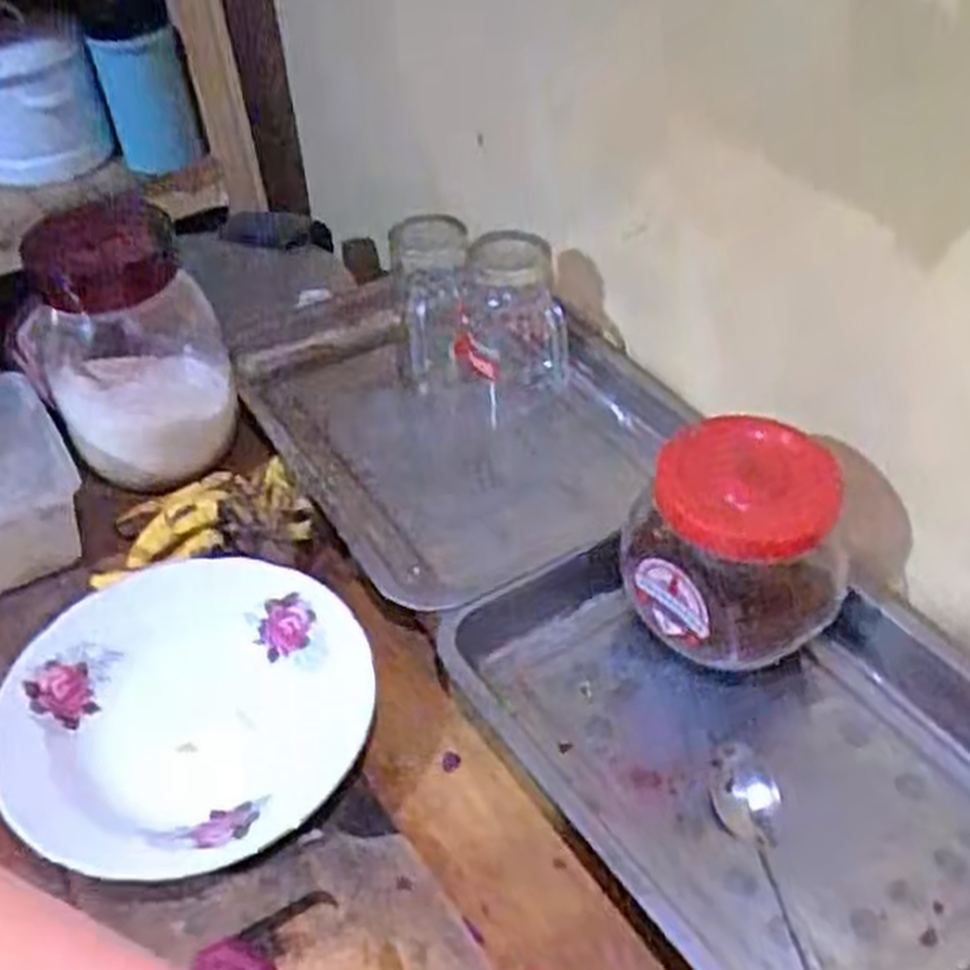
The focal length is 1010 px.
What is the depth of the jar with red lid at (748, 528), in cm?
61.1
